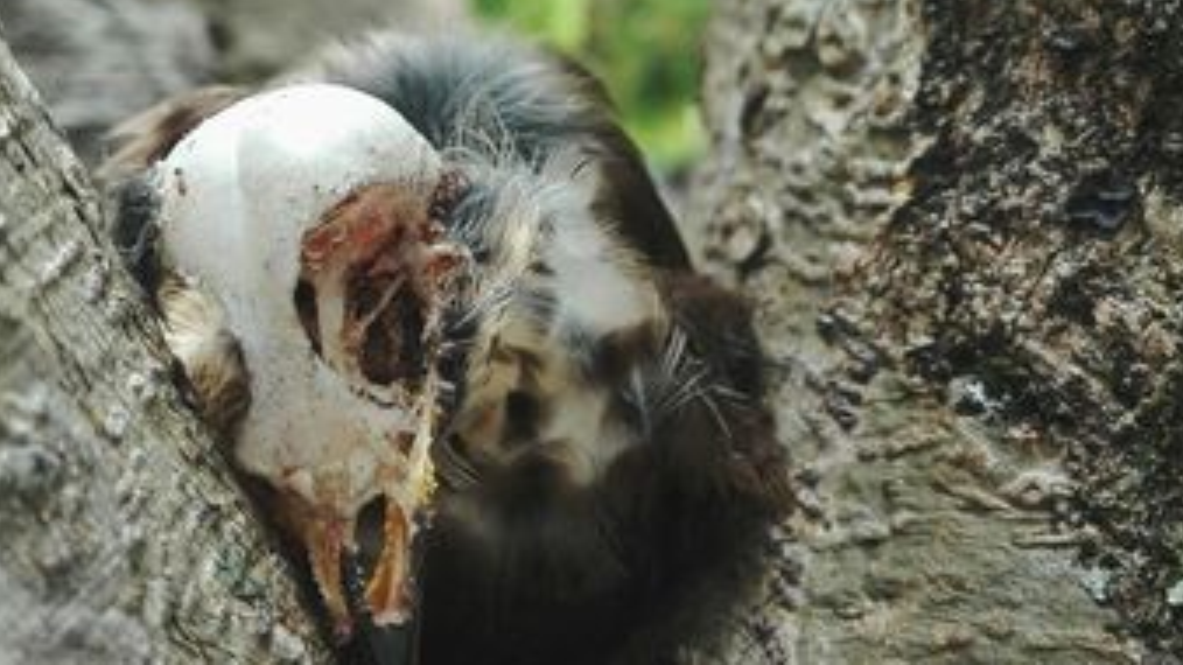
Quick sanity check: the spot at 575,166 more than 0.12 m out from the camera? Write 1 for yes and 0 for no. 1
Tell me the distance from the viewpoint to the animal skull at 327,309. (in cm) 18.4 cm.
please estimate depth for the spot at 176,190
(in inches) I'd say 7.4 in.
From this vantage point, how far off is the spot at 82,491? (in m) Looks like 0.173 m.
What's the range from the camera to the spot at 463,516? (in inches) Looks like 7.6 in.
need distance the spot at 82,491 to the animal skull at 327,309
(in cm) About 1.9 cm.
